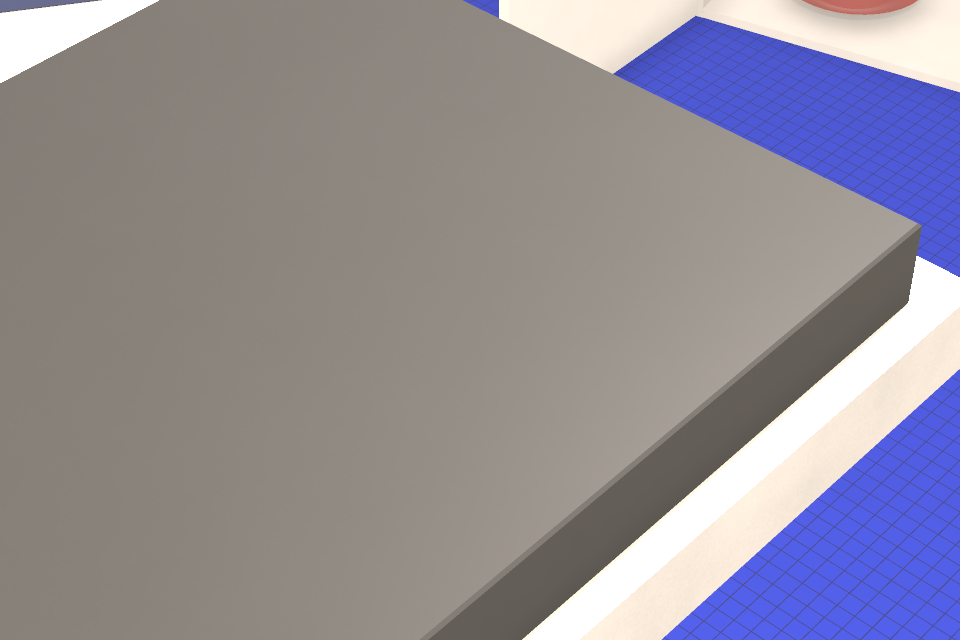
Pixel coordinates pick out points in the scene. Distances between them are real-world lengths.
The spot at pixel (673,412) is how far from the spot at pixel (482,125)? Round it. Answer: Around 0.11 meters.
The spot at pixel (329,490) is how far from the spot at pixel (688,590)? Round it. Answer: Around 0.09 meters.
The spot at pixel (573,1) is how far from the spot at pixel (517,564)? Round it. Answer: Around 1.69 meters.
